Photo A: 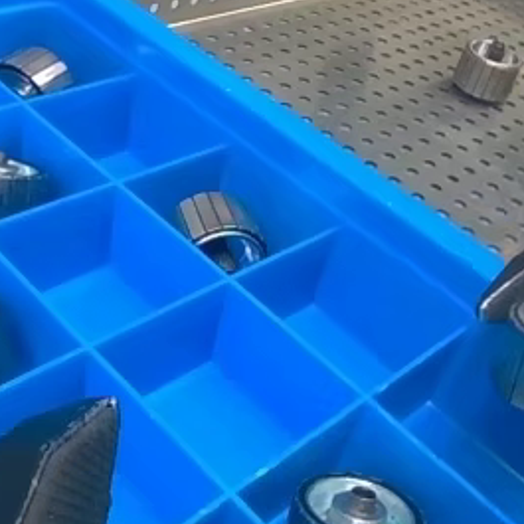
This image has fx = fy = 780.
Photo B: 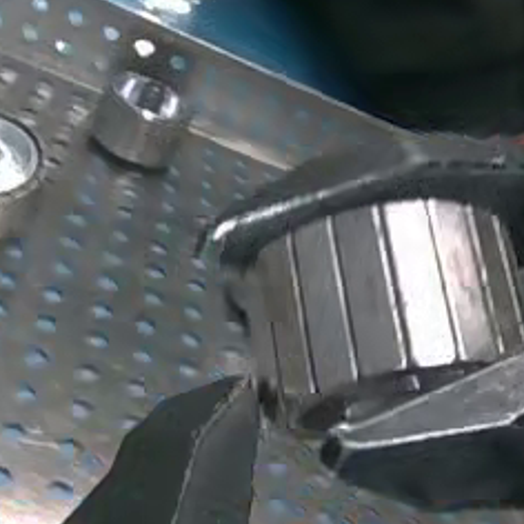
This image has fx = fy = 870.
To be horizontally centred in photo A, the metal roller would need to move left.
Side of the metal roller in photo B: right.
